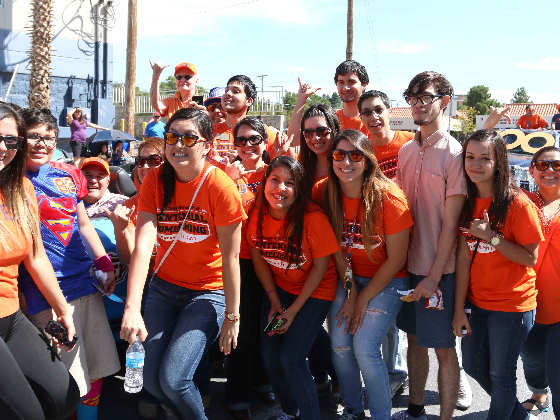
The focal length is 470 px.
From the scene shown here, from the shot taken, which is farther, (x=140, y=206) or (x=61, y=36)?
(x=61, y=36)

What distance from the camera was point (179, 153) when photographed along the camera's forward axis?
281cm

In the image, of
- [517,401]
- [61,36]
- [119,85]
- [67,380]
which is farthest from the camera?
[119,85]

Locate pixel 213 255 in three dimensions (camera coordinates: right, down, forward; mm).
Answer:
(-423, 290, 2959)

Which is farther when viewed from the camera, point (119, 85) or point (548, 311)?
point (119, 85)

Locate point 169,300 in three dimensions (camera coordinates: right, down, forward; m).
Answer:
(-0.70, 0.57, 2.95)

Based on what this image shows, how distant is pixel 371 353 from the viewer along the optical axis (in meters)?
3.02

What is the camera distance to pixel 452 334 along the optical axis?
3080mm

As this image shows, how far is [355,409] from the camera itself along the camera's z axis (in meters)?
3.22

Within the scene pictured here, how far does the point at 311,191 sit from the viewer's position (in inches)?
133

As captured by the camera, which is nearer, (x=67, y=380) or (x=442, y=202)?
(x=67, y=380)

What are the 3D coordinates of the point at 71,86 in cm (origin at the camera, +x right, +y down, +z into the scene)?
(-782, -461, 1741)

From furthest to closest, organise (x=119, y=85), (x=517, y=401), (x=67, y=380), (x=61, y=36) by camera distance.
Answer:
(x=119, y=85) → (x=61, y=36) → (x=517, y=401) → (x=67, y=380)

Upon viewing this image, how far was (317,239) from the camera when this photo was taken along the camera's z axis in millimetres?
3090

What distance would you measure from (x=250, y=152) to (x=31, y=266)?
1705 millimetres

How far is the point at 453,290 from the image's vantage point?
3.12m

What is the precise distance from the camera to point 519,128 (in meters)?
13.3

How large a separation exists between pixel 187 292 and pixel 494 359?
1972 millimetres

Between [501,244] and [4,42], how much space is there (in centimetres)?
1784

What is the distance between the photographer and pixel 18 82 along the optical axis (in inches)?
640

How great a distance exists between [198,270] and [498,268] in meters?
1.88

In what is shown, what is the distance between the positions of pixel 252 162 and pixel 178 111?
903 millimetres

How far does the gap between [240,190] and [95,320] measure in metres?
1.35
